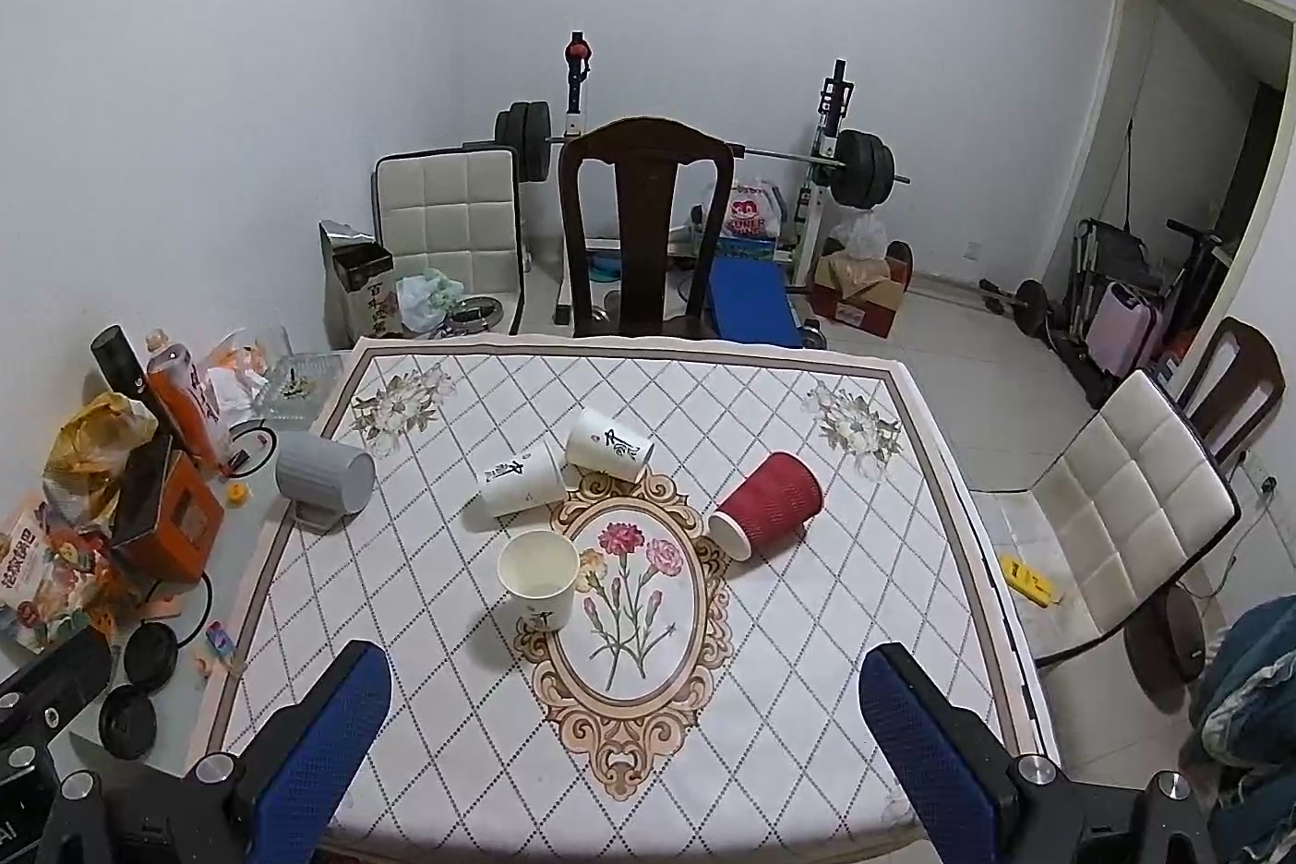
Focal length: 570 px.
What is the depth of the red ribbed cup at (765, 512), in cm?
61.3
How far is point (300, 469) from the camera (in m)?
0.578
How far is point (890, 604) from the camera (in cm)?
57.6
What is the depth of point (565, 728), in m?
0.483
